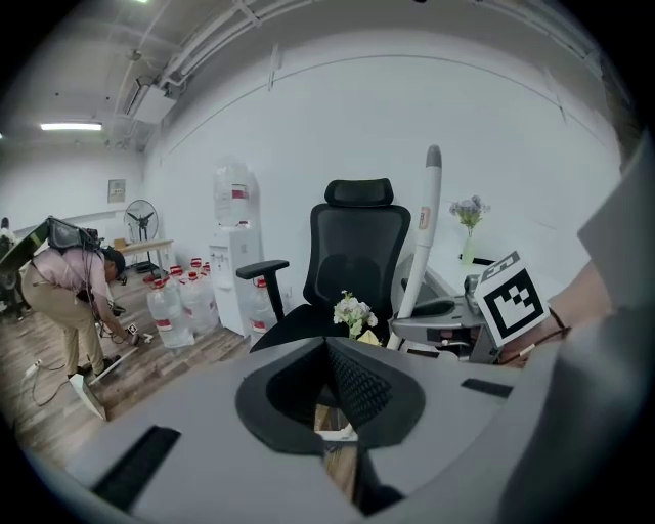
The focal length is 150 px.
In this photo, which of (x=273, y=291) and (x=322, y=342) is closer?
(x=322, y=342)

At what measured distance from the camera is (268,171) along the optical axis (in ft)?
3.313

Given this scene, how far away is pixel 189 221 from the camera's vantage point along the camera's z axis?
1.507m

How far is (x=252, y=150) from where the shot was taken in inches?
40.04

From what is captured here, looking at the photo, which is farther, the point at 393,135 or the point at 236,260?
the point at 236,260

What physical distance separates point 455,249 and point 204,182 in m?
2.250

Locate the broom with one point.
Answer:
(424, 239)

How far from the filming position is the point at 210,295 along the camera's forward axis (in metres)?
1.124

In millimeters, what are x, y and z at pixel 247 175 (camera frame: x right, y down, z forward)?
(-587, -649, 998)

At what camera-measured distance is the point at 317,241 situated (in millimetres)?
855

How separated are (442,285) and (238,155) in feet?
5.300

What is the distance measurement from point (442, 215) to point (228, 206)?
1.349 meters

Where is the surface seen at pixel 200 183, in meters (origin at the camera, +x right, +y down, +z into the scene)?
(-1.380, -0.862, 1.314)

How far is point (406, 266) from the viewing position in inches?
33.36

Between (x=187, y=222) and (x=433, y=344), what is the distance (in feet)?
7.851

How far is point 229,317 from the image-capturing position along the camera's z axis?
43.68 inches

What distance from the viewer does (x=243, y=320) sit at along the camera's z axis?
1.064m

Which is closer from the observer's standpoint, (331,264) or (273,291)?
(273,291)
